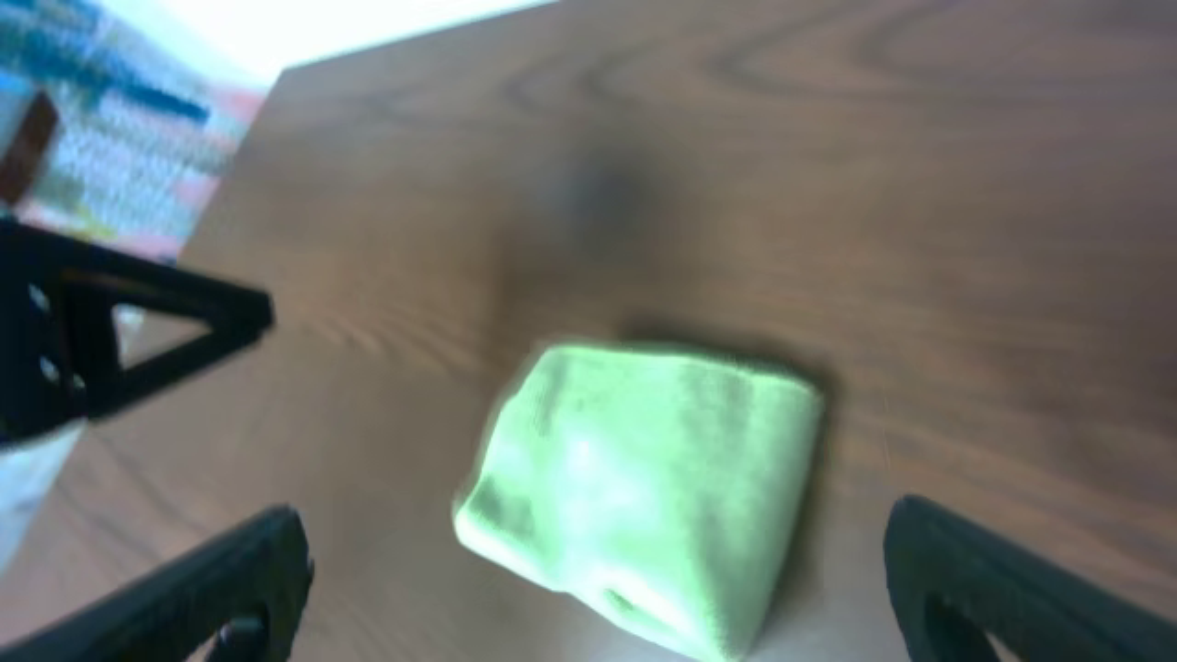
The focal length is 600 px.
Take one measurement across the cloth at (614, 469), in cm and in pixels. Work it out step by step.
True size ≈ 14.3 cm
Edges: (490, 424), (790, 534)
Apparent size = sqrt((790 - 490)^2 + (534 - 424)^2) = 320 px
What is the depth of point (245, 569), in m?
0.079
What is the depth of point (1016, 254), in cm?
25.2
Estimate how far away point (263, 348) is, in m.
0.557
